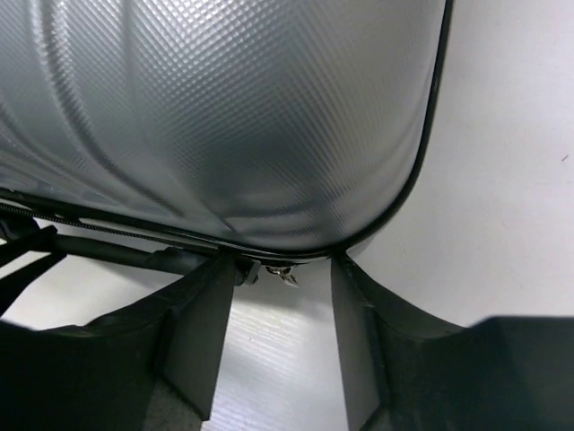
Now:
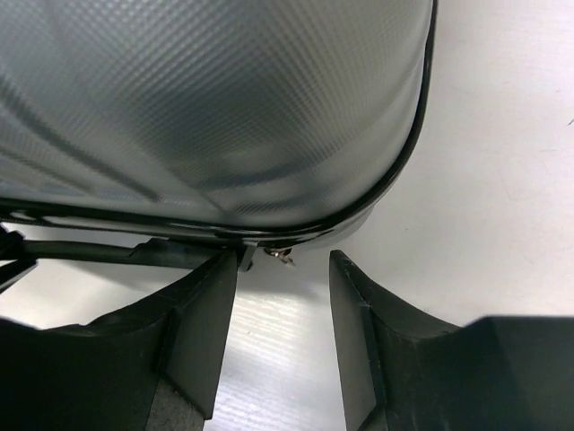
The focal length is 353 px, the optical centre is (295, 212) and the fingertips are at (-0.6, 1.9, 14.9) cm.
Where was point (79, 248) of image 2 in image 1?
[105, 248]
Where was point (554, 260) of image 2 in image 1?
[543, 287]
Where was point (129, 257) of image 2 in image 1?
[146, 261]
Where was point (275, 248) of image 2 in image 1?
[277, 267]
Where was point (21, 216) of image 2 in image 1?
[60, 216]
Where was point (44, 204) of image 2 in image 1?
[83, 207]
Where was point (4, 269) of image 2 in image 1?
[39, 261]
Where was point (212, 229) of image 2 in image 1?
[224, 244]
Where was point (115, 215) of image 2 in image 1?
[141, 223]
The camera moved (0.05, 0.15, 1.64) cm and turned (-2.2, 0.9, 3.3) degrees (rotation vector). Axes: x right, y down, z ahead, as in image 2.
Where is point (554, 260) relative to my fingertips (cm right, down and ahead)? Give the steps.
Same point in image 1: (543, 287)
Lens distortion: small
With the camera's turn undone = (543, 287) rotated by (2.2, -0.9, -3.3) degrees = (537, 258)
Disparity in x = 537 - 554 = -17 px
Pixels from centre = 537 - 295 = 242 px
Depth = (focal length * move right - pixels from centre * move ahead) / disparity = (353 * 0.05 - 242 * 1.64) / (-17) = (17.65 - 396.88) / (-17) = -379.23 / (-17) = 22.3 cm
Right of the camera ≈ 16.6 cm
Down from the camera ≈ 3.1 cm
Offset = (right, down, depth) - fingertips = (16.6, 3.1, 22.3) - (-0.6, 1.9, 14.9) = (17.2, 1.2, 7.4) cm
Between the fingers? no
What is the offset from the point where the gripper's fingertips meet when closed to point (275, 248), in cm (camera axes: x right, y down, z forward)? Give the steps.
Same point in image 1: (277, 267)
Lens distortion: small
With the camera's turn undone = (277, 267) rotated by (2.2, -0.9, -3.3) degrees = (274, 254)
Disparity in y = 254 - 248 = 6 px, too small to triangulate
Estimated depth ≈ 14.4 cm
Right of the camera = (x - centre x) * depth / focal length = (275 - 295) * 14.4 / 353 = -0.8 cm
Down from the camera = (y - centre y) * depth / focal length = (248 - 212) * 14.4 / 353 = 1.5 cm
Offset = (right, down, depth) - fingertips = (-0.8, 1.5, 14.4) - (-0.6, 1.9, 14.9) = (-0.2, -0.4, -0.5) cm
Between the fingers? yes
